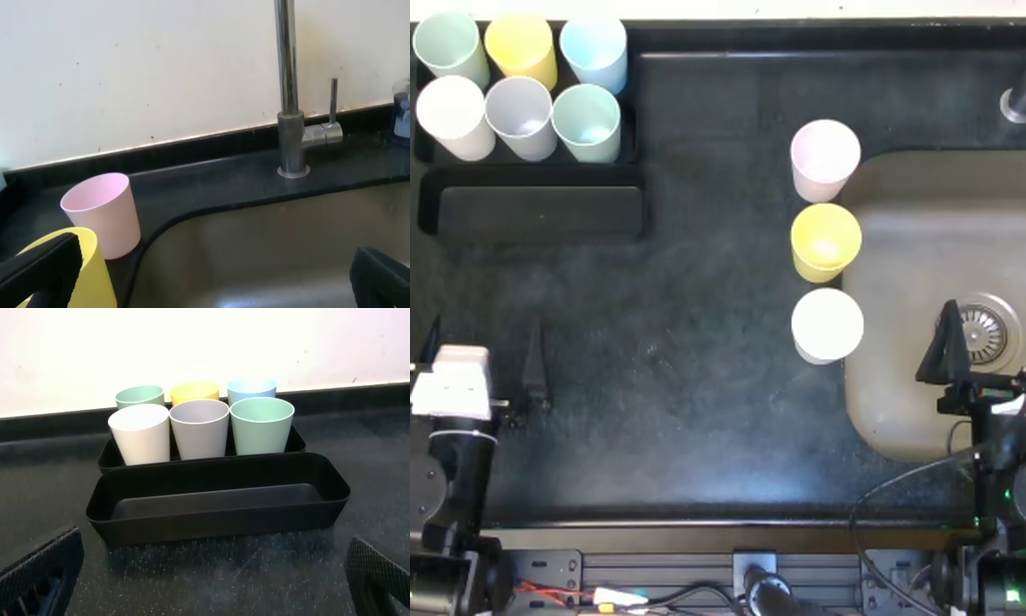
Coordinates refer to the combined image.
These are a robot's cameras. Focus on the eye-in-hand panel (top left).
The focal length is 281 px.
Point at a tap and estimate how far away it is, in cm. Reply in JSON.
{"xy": [287, 95], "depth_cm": 38.2}
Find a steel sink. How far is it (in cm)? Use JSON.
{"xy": [302, 248], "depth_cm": 39.0}
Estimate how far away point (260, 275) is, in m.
0.392
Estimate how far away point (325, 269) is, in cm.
38.8
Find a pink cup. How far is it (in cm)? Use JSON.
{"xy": [100, 214], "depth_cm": 29.1}
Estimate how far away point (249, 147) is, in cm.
48.7
